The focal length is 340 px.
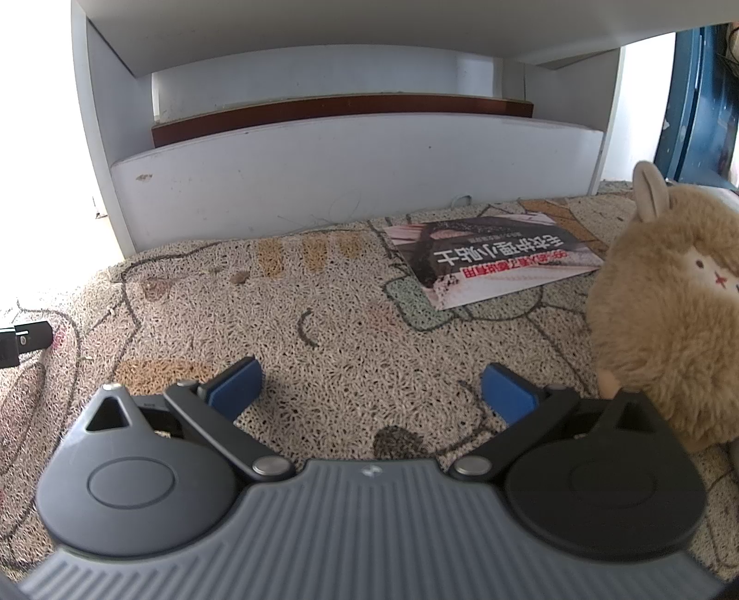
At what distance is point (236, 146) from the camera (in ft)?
0.619

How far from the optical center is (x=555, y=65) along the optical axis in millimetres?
313

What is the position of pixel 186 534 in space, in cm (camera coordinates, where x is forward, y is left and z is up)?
(3.5, 2.8, -3.7)

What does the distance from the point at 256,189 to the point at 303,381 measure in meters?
0.130

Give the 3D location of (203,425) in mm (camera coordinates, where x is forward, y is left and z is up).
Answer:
(66, 38, -31)

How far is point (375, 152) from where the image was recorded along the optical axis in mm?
225

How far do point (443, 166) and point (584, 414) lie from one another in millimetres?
217

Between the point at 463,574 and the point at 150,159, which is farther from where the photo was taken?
the point at 150,159

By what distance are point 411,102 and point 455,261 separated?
210 mm

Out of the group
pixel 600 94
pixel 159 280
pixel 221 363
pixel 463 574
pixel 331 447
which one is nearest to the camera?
pixel 463 574

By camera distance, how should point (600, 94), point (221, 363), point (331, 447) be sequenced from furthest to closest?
point (600, 94)
point (221, 363)
point (331, 447)

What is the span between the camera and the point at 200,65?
0.803 feet

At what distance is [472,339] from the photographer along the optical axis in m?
0.175

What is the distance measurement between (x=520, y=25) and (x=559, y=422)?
31.6 cm

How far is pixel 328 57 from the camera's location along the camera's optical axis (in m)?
0.284

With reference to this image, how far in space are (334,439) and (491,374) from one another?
6.7 cm

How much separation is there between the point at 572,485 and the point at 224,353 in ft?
0.525

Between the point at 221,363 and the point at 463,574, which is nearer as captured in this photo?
the point at 463,574

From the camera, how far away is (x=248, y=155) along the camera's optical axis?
0.641ft

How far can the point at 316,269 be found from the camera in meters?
0.217

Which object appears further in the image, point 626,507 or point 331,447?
point 331,447

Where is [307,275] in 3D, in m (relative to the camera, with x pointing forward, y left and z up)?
(0.212, 0.040, 0.007)

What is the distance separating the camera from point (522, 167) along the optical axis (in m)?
0.276
